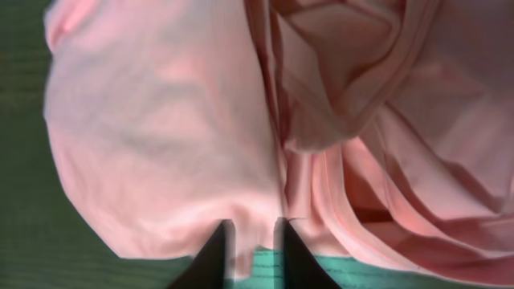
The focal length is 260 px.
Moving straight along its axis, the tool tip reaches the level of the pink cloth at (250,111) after 10.3 cm.
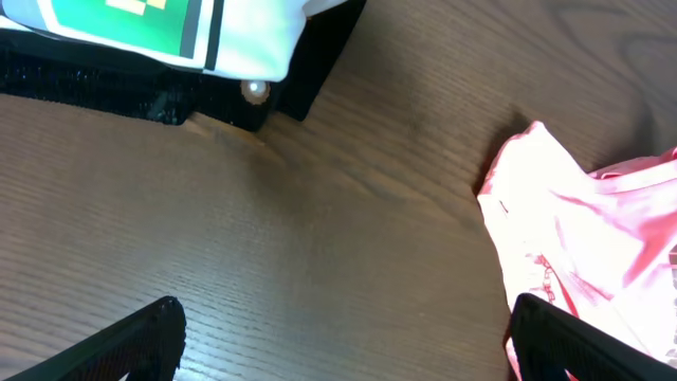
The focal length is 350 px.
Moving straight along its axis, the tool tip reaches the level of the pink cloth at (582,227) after 20.5 cm.
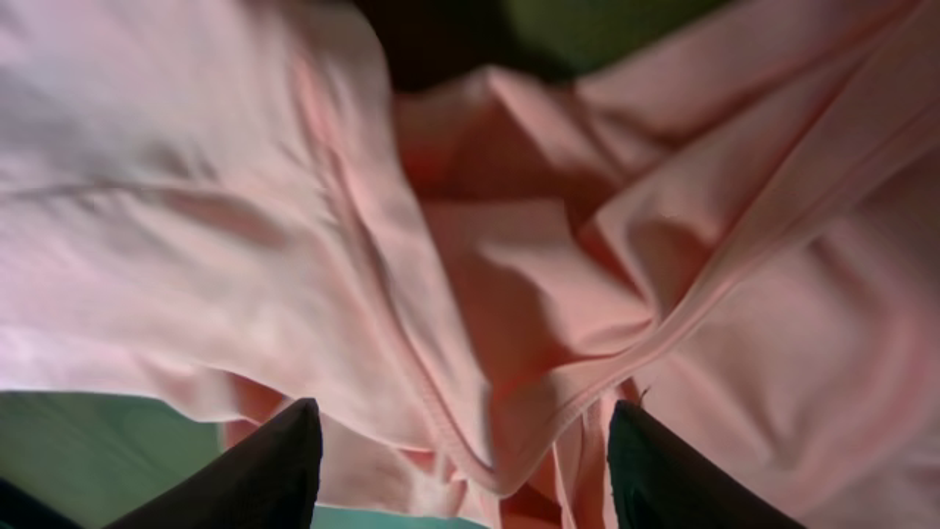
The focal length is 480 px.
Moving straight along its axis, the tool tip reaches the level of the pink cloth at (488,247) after 4.6 cm.
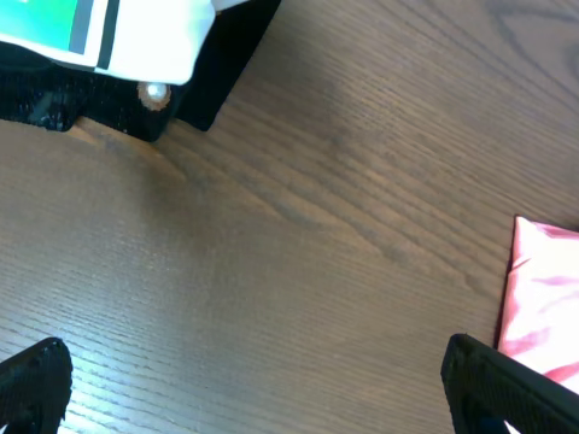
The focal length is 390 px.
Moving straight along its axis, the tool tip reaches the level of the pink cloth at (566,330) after 18.9 cm.
